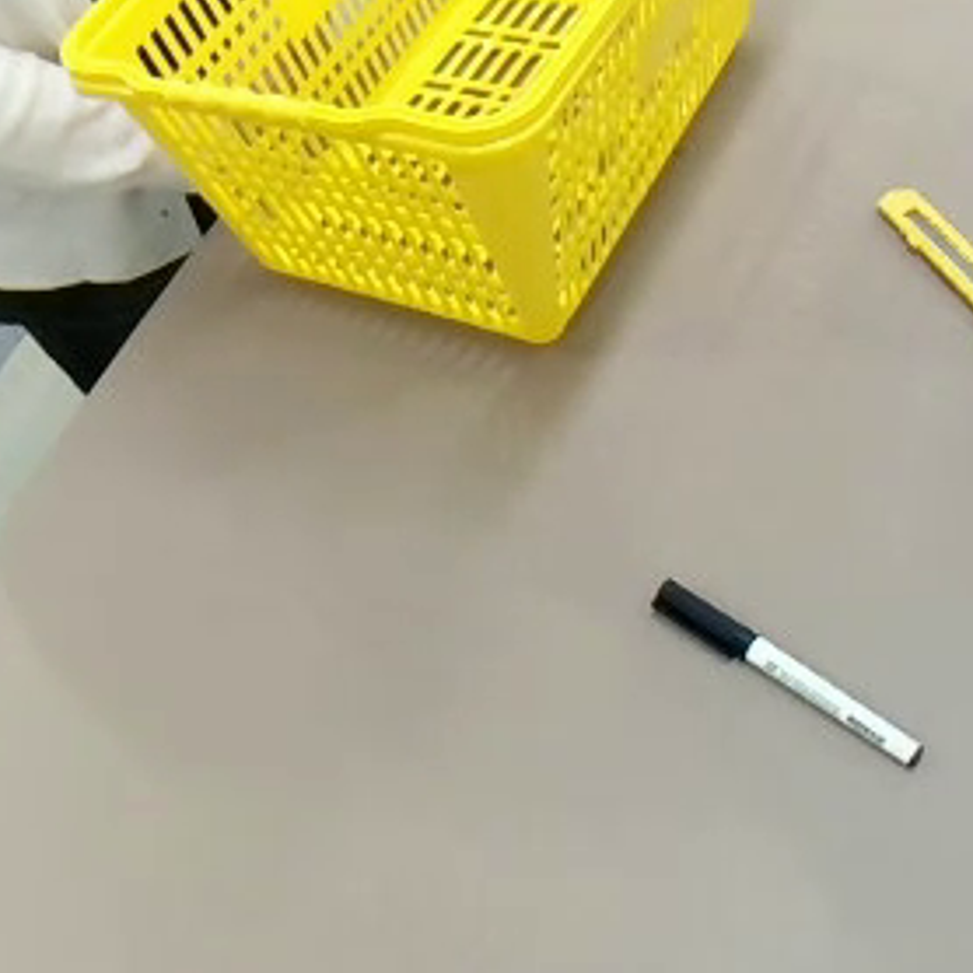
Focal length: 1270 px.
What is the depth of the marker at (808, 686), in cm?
55.8
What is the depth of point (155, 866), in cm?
55.9
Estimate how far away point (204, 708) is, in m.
0.586
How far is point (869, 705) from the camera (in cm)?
53.7
